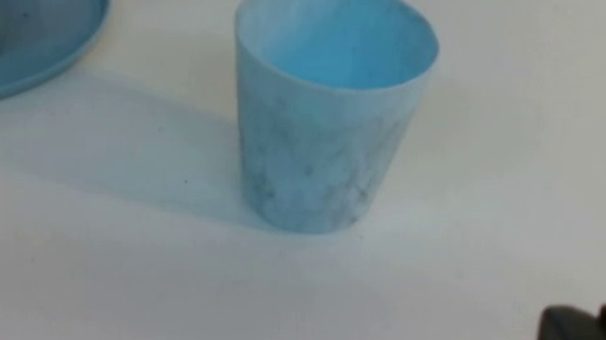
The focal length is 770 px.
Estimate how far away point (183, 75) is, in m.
0.40
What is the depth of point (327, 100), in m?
0.27
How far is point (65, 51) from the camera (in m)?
0.40
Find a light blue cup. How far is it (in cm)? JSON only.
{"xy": [337, 55], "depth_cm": 34.5}
